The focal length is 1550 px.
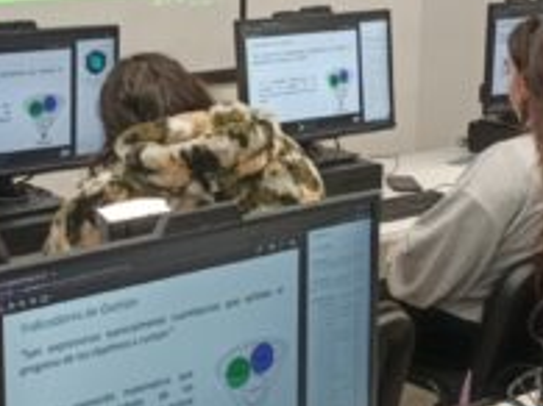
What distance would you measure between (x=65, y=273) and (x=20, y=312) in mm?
60

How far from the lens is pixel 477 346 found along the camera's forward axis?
310 centimetres

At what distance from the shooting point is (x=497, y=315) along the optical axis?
9.70 feet

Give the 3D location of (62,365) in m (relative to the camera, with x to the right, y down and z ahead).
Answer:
(-0.21, 0.16, 1.55)

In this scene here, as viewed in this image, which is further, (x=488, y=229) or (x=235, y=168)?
(x=488, y=229)

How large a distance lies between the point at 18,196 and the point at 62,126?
0.20m

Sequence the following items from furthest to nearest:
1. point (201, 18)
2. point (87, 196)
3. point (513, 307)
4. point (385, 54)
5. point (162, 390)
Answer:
1. point (201, 18)
2. point (385, 54)
3. point (513, 307)
4. point (87, 196)
5. point (162, 390)

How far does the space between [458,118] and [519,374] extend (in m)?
4.08

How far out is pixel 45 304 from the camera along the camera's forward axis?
4.98 feet

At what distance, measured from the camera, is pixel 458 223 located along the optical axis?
3.05m

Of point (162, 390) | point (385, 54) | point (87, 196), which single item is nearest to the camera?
point (162, 390)

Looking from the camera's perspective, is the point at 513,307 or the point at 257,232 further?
the point at 513,307

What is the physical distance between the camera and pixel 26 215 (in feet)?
11.4

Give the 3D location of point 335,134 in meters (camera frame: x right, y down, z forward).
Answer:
(0.18, -0.19, 4.33)

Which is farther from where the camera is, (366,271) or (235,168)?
(235,168)

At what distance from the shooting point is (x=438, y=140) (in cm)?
707

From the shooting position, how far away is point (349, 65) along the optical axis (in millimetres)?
4303

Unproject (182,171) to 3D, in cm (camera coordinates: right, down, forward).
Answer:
(-14, -5, 249)

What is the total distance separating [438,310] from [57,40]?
3.50 ft

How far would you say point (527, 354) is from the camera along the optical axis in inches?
120

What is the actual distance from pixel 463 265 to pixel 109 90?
0.78 metres

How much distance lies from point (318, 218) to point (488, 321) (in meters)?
1.29

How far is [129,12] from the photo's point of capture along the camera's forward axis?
6081 millimetres
